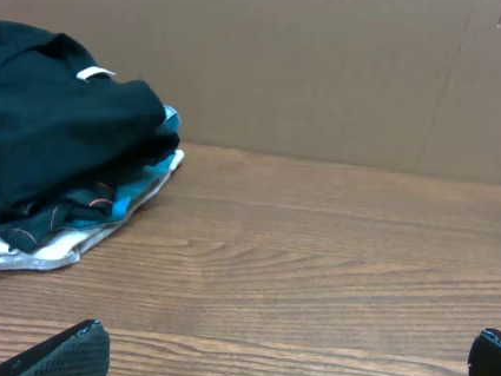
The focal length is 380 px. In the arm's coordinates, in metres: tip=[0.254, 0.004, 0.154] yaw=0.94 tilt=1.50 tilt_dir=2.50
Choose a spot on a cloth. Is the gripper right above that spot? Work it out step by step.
Cloth: pixel (44, 131)
Going straight down, the gripper lands: below the image
Gap right in the image ≈ -0.196 m
Gap up in the image ≈ 0.229 m
Image right, in the arm's axes = (cos(yaw), sin(yaw)) = (cos(0.94), sin(0.94)) = (0.590, 0.808)
Image up, in the arm's axes = (-sin(yaw), cos(yaw)) = (-0.808, 0.590)
Move = gap right × image right + gap up × image up = -0.196 × (0.590, 0.808) + 0.229 × (-0.808, 0.590) = (-0.301, -0.023) m
Goal = tip + move = (0.254, 0.004) + (-0.301, -0.023) = (-0.047, -0.019) m
Length of the move = √((-0.301)² + (-0.023)²) = 0.302 m
Lined up (within 0.02 m)? 0.302 ≥ 0.02, so no
